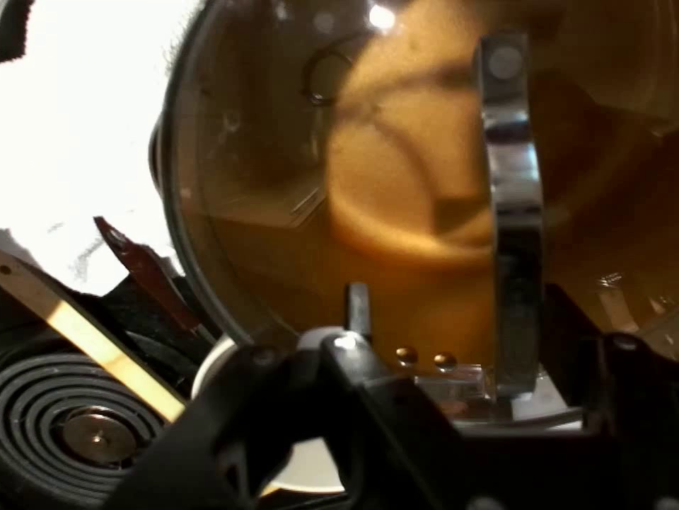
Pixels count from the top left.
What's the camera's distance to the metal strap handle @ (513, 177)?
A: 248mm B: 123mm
B

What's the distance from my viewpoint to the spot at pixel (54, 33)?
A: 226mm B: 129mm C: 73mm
A

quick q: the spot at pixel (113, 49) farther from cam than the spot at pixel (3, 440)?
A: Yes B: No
B

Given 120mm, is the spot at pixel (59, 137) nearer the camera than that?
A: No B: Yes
A

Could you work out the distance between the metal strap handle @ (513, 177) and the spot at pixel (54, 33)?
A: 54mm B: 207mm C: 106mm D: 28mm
B

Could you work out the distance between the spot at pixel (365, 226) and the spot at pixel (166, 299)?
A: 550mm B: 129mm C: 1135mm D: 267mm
B

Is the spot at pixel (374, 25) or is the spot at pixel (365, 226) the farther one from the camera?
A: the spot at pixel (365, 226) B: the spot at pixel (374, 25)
A

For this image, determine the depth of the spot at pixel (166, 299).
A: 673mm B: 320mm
B

